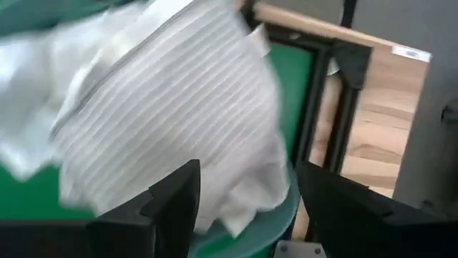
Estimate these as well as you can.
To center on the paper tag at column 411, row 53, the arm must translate right.
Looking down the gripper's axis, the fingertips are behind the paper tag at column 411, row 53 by 11 inches.
